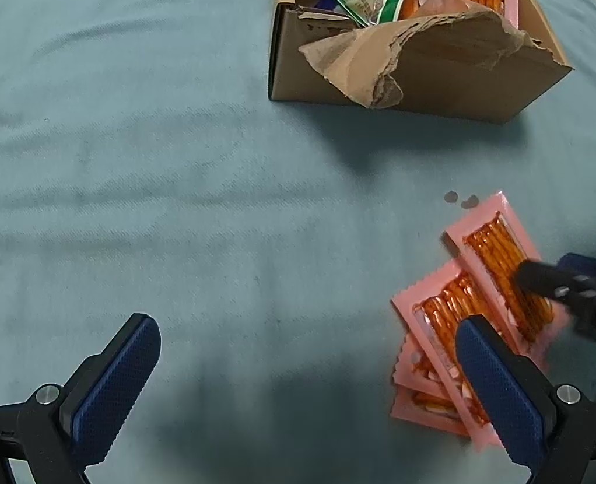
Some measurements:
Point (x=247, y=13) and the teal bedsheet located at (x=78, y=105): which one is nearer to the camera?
The teal bedsheet located at (x=78, y=105).
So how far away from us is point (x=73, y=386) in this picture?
Around 7.1 centimetres.
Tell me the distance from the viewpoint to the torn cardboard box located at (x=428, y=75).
Around 17.2 centimetres.
